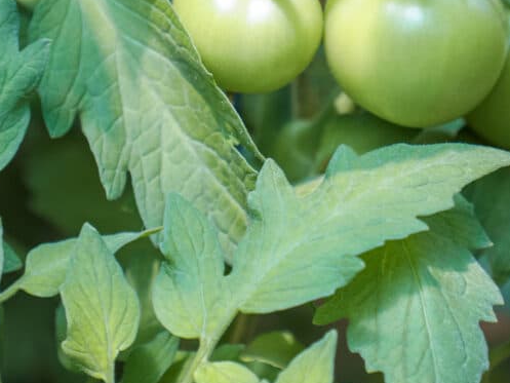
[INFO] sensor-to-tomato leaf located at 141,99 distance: 14.7 inches.
